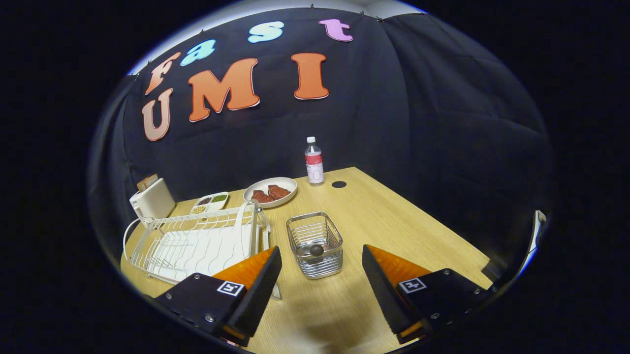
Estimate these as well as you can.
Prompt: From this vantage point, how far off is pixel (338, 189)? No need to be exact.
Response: About 53 cm

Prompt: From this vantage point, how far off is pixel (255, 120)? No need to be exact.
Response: About 58 cm

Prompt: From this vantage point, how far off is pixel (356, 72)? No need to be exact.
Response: About 56 cm

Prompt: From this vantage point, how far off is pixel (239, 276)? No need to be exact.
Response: About 8 cm

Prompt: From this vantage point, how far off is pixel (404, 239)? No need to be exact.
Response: About 27 cm

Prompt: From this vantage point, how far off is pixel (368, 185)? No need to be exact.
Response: About 53 cm

